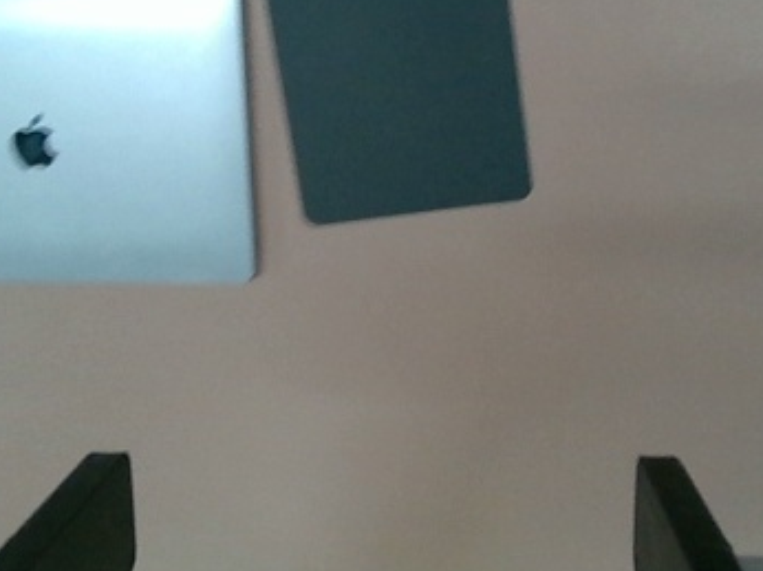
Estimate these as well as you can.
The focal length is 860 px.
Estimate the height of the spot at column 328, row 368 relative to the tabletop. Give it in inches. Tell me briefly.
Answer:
Its height is 0.0 inches.
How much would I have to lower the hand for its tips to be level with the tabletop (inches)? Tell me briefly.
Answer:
I'd estimate 17.3 inches.
